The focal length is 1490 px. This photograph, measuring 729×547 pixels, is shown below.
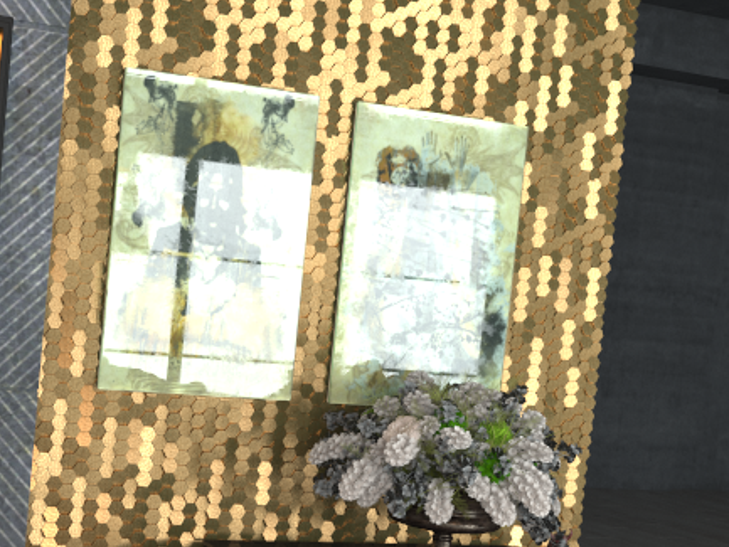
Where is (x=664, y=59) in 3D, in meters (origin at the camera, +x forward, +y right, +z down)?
(13.52, 2.61, -1.86)

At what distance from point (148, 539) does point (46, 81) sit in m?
1.60

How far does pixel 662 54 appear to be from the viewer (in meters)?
13.5

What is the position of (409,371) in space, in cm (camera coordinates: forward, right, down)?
(547, 16, 36)

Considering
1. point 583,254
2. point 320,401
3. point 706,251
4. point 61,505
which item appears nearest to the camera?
point 61,505

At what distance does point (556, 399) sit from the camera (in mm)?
5804

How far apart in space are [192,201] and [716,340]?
10.6 meters

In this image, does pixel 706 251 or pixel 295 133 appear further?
pixel 706 251

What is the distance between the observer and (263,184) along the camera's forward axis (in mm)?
5178

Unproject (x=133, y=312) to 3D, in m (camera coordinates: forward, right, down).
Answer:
(4.98, -0.77, 0.13)

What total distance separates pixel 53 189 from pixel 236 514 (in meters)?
1.37

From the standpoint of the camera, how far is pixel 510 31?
564 centimetres

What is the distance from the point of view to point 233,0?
16.9 ft

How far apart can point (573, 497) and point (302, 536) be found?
1.16 meters

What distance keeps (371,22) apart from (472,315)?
1.13 metres

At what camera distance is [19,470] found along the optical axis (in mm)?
4577

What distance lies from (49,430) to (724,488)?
11.2 m

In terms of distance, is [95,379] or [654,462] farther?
[654,462]

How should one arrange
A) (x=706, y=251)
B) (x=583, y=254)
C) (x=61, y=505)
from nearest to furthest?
(x=61, y=505), (x=583, y=254), (x=706, y=251)

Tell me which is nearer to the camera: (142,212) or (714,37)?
(142,212)

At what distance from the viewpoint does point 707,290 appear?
48.3 feet

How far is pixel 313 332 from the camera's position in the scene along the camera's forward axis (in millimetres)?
5325

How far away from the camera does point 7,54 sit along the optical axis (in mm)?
4520
